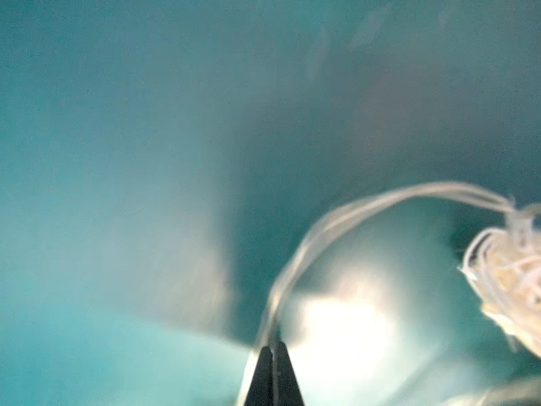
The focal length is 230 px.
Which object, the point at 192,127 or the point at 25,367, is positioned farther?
the point at 25,367

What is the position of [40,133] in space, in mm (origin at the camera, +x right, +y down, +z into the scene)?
(-79, -22, 80)

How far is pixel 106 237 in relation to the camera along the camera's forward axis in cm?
8.8

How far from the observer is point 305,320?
0.295 feet

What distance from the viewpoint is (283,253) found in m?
0.084

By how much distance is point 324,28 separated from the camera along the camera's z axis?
6.7 cm

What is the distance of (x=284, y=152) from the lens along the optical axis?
0.248 ft

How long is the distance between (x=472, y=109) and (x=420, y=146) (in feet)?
0.054

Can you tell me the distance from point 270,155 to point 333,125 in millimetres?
22

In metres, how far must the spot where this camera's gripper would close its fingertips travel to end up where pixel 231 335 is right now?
0.018

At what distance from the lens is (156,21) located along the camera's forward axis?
0.070m

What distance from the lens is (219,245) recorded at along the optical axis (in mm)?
85

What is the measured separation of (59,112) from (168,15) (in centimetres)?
4.7

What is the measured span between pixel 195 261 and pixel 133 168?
1.50 inches

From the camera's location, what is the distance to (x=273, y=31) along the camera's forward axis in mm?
68

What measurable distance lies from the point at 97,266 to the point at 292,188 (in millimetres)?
84

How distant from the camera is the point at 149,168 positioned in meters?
0.080

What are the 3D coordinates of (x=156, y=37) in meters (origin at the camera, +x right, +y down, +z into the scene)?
(-0.034, -0.046, 0.071)

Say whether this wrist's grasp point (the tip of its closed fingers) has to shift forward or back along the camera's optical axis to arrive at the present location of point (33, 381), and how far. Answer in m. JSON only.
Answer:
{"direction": "forward", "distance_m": 0.020}

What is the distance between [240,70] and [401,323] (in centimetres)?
10.4

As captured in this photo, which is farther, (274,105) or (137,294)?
(137,294)

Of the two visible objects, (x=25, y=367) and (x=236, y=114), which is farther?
(x=25, y=367)

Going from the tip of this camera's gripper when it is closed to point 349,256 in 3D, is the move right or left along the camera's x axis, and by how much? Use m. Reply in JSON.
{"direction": "right", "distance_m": 0.028}

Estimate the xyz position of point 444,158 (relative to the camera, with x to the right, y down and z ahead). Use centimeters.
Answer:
(5.5, -1.3, 7.2)

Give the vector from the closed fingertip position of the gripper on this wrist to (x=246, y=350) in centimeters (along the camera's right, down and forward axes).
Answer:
(-1.2, 0.4, 0.4)
